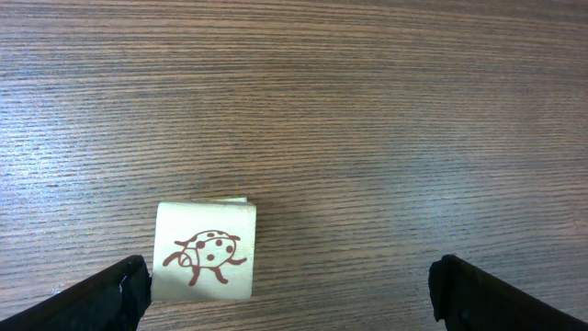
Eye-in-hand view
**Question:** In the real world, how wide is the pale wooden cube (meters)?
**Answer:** 0.030 m

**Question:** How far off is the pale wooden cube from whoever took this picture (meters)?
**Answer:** 0.093 m

